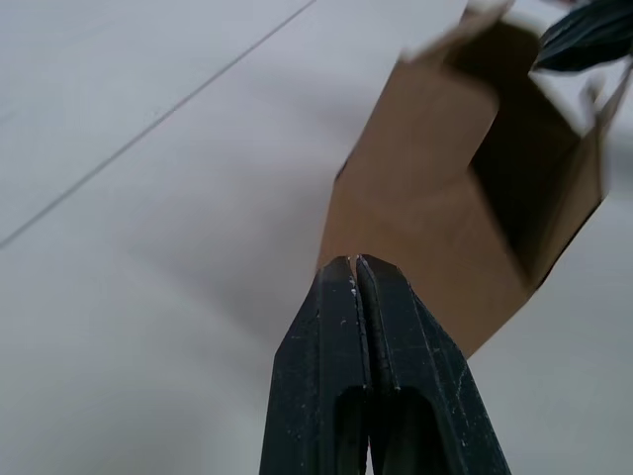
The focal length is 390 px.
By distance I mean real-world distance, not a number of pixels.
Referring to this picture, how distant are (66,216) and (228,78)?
0.489ft

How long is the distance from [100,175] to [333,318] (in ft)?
0.615

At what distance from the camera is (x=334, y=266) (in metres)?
0.082

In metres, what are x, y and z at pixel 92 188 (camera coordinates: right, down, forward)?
(-0.116, -0.024, 0.200)

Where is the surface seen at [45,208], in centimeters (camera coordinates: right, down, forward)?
(-13.2, -1.3, 18.8)

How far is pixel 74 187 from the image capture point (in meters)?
0.199

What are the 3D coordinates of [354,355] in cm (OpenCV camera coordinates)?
(0.6, 1.9, 6.1)

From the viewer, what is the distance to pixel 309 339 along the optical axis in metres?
0.066

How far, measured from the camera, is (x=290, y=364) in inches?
2.44

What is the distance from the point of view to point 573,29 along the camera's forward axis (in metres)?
0.168

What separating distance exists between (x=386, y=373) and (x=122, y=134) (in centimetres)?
22.5

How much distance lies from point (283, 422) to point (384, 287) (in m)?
0.029

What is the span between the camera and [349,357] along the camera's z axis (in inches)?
2.40

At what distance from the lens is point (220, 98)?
263 mm

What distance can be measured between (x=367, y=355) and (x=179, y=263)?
13.4 cm

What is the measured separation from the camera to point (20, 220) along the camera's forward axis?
0.181 m

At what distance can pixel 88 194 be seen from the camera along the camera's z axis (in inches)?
7.76
